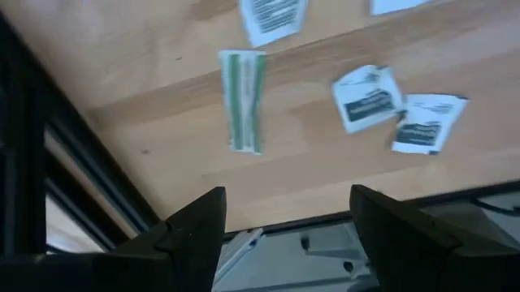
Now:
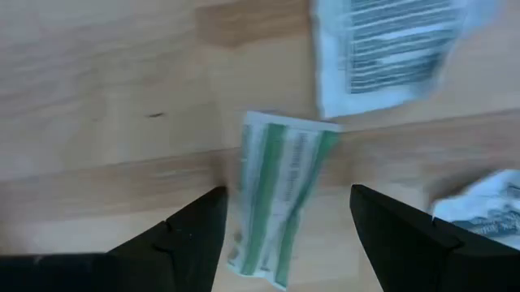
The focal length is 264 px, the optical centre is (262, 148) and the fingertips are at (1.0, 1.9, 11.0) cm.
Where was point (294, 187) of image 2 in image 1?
[252, 89]
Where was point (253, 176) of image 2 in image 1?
[229, 84]
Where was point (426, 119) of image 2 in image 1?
[309, 42]
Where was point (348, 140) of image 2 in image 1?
[272, 59]
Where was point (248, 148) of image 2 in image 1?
[223, 69]
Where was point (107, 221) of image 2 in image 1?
[166, 120]
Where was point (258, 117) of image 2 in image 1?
[225, 52]
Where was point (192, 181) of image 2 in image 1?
[202, 91]
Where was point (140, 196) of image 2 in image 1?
[180, 103]
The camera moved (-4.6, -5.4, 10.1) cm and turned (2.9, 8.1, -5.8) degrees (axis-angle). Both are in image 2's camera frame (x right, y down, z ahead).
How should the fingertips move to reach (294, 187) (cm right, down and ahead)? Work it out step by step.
In image 1: (252, 89)
Lens distortion: small
Without the rotation = (252, 89) rotated by (-2.9, -8.1, 5.8) degrees = (220, 100)
Shift in y = 100 - 187 = -87 px
Pixels from centre = 100 - 148 = -48 px
Depth = (focal length * move down - pixels from centre * move ahead) / shift = (264 * (-5.4) - (-48) * 10.1) / (-87) = (-1425.6 - (-484.8)) / (-87) = -940.8 / (-87) = 10.8 cm
Right of the camera = (x - centre x) * depth / focal length = (294 - 262) * 10.8 / 264 = 1.3 cm
Down from the camera = (y - centre y) * depth / focal length = (187 - 148) * 10.8 / 264 = 1.6 cm
Offset = (right, down, depth) - fingertips = (1.3, 1.6, 10.8) - (1.0, 1.9, 11.0) = (0.3, -0.3, -0.2) cm
If I closed now, would that point be between the fingertips? yes
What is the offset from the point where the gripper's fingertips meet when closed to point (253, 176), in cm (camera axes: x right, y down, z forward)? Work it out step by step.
In image 1: (229, 84)
Lens distortion: small
Without the rotation = (229, 84) rotated by (-2.9, -8.1, 5.8) degrees = (197, 92)
Shift in y = 92 - 176 = -84 px
Pixels from centre = 92 - 148 = -56 px
Depth = (focal length * move down - pixels from centre * move ahead) / shift = (264 * (-5.4) - (-56) * 10.1) / (-84) = (-1425.6 - (-565.6)) / (-84) = -860 / (-84) = 10.2 cm
Right of the camera = (x - centre x) * depth / focal length = (253 - 262) * 10.2 / 264 = -0.3 cm
Down from the camera = (y - centre y) * depth / focal length = (176 - 148) * 10.2 / 264 = 1.1 cm
Offset = (right, down, depth) - fingertips = (-0.3, 1.1, 10.2) - (1.0, 1.9, 11.0) = (-1.3, -0.8, -0.8) cm
If I closed now, would that point be between the fingertips? maybe
